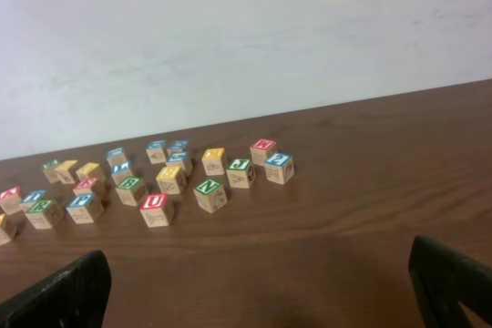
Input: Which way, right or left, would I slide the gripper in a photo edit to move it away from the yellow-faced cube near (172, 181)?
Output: right
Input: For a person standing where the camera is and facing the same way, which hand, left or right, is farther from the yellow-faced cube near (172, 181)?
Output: right
